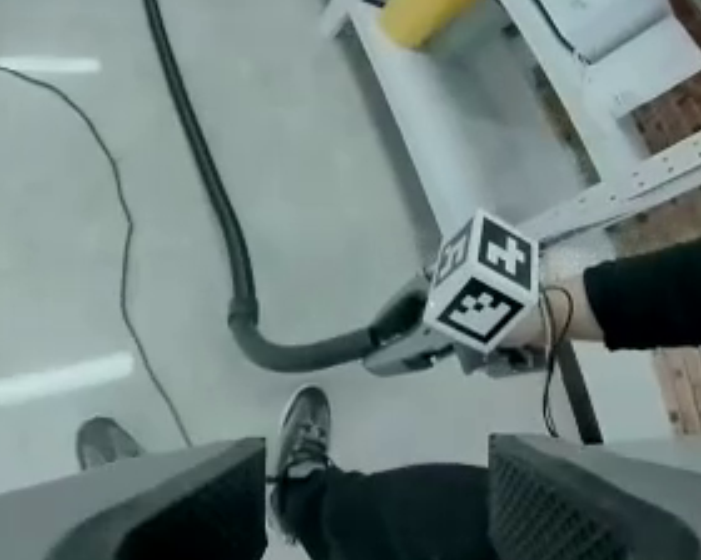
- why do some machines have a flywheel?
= A flywheel stores rotational energy and smooths out changes in speed.
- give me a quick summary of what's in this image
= A top-down view of a person on a shiny pale floor holding a tool attached to a dark hose, with a marker cube at their wrist and a white frame nearby.
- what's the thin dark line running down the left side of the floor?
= It looks like a thin cable or cord lying on the floor.
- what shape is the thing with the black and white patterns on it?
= a cube
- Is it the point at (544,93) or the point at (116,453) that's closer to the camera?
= point at (116,453)
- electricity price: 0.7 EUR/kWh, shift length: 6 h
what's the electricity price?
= 0.7 EUR/kWh
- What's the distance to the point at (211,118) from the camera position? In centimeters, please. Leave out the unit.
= 85.6
